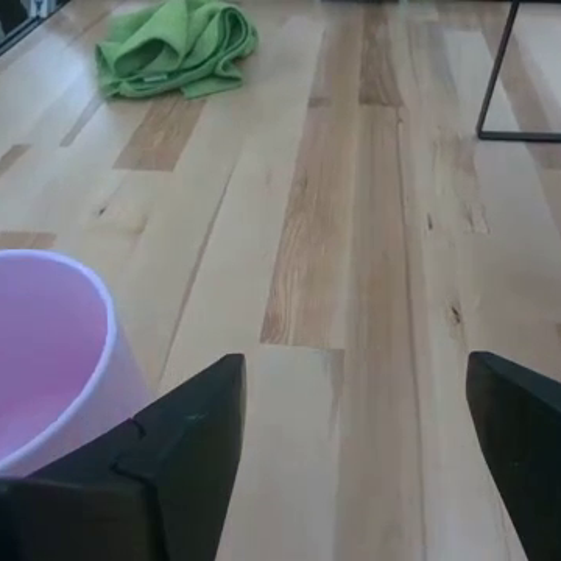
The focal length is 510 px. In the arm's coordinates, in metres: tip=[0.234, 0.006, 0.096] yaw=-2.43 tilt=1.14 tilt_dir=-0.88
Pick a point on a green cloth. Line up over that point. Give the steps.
Green cloth: at (173, 45)
Going straight down, the gripper lands at: (323, 551)
Error right in the image: about -0.123 m
Error up in the image: about 0.379 m
Image right, in the arm's axes = (cos(yaw), sin(yaw)) = (cos(-2.43), sin(-2.43)) = (-0.757, -0.653)
Image up, in the arm's axes = (-sin(yaw), cos(yaw)) = (0.653, -0.757)
Move = error right * image right + error up * image up = -0.123 * (-0.757, -0.653) + 0.379 * (0.653, -0.757) = (0.341, -0.207) m
New position = tip + move = (0.234, 0.006) + (0.341, -0.207) = (0.575, -0.201) m
Distance to move = sqrt(0.341^2 + (-0.207)^2) = 0.399 m
Lined up already (within 0.02 m)? 0.399 >= 0.02, so no
